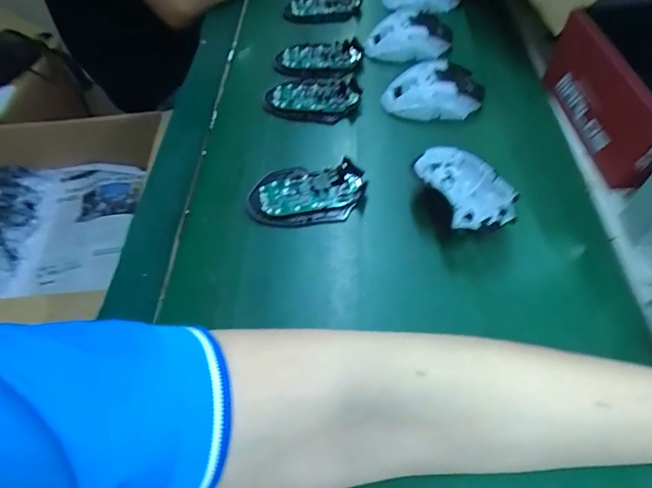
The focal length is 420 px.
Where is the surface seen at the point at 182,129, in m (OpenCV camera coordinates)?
(-0.167, -0.133, 0.488)

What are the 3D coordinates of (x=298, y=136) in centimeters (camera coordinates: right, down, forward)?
(-3.1, -12.1, 47.1)

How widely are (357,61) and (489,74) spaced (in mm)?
167

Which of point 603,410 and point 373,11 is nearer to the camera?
point 603,410

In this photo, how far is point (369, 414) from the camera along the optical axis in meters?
0.159

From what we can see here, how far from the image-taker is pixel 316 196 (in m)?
0.412

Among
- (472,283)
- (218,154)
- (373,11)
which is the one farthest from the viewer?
(373,11)

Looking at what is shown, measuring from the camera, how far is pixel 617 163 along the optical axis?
399mm

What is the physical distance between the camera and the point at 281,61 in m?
0.553

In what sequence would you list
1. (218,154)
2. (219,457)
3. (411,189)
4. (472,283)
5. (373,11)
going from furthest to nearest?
(373,11) > (218,154) > (411,189) > (472,283) > (219,457)

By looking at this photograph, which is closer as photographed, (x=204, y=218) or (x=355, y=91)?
(x=204, y=218)

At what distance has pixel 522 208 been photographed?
0.403 meters

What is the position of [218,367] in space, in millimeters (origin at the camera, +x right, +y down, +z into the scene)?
(-37, 43, 145)

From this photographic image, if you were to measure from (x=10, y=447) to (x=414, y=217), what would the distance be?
0.350 metres

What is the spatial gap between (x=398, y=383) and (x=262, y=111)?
41.8 cm

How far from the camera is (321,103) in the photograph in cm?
49.3

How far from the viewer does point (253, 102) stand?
50.5 cm

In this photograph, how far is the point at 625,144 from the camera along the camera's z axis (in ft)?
1.287

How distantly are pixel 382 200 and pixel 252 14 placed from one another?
1.362ft

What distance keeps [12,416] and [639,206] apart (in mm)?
441

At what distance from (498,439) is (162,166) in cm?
43.3

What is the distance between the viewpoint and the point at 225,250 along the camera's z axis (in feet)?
1.345
